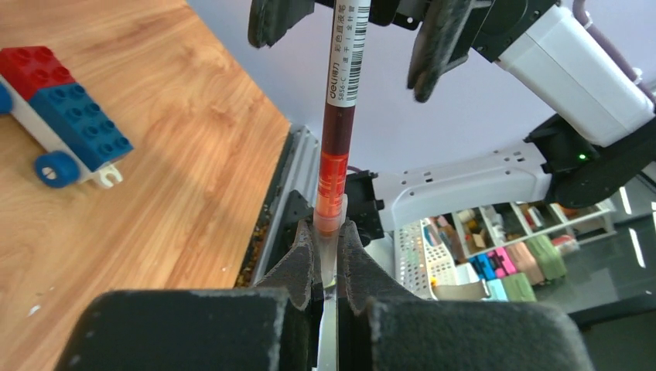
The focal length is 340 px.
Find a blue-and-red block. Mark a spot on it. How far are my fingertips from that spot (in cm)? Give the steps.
Where the fingertips would meet: at (330, 227), depth: about 14.9 cm
Blue-and-red block: at (42, 80), depth: about 23.3 cm
Ahead = object depth - fingertip depth = 23.3 - 14.9 = 8.4 cm
Right of the fingertips: about -20.4 cm
Down from the fingertips: about -9.4 cm
Distance = sqrt(ahead^2 + right^2 + down^2) = sqrt(8.4^2 + (-20.4)^2 + (-9.4)^2) = 24.0 cm
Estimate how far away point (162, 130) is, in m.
0.373
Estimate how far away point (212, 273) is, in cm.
34.6
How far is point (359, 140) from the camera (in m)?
0.725
